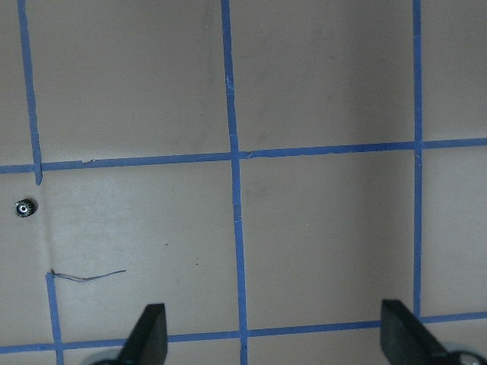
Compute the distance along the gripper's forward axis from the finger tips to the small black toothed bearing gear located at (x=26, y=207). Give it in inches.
11.0
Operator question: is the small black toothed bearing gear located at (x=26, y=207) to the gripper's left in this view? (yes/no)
Yes
